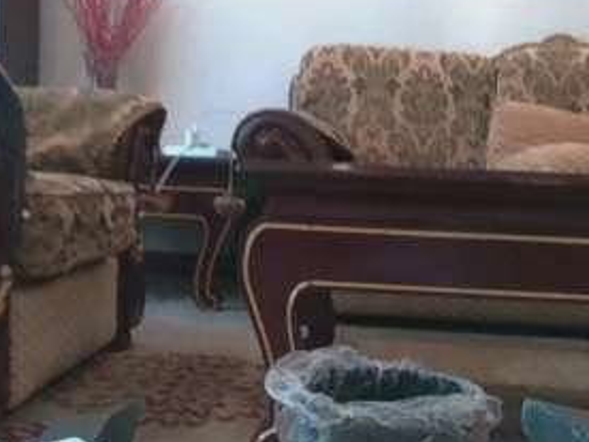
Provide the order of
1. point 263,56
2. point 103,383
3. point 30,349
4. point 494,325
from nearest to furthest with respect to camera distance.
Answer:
1. point 30,349
2. point 103,383
3. point 494,325
4. point 263,56

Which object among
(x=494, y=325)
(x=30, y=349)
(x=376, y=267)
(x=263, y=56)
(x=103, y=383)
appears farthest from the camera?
(x=263, y=56)

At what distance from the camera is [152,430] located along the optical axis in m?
1.583

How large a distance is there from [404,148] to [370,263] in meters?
1.807

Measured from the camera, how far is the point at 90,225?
167.8 cm

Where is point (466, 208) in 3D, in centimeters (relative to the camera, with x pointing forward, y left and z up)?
(136.4, -27.7, 2.0)

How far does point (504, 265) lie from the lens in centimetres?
137.1

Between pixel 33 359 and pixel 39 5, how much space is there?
2408 mm

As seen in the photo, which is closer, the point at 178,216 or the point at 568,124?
the point at 178,216

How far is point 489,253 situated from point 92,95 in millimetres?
1184

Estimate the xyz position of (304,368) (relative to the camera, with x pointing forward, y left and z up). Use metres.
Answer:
(0.970, -0.011, -0.170)

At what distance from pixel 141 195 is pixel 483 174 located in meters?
1.165

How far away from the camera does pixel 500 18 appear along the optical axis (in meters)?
3.425

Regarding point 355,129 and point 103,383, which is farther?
point 355,129

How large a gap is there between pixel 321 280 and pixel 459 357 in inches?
39.91

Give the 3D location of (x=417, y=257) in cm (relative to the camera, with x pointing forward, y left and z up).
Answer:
(138.3, -20.0, -6.0)

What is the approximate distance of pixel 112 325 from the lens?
2.080m

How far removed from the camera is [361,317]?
8.724ft

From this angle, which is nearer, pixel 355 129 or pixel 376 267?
pixel 376 267

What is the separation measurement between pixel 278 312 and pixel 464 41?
2.327 metres

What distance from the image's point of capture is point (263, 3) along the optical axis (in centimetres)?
351.7

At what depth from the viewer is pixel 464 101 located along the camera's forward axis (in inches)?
124.15

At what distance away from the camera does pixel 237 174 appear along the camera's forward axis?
4.378ft
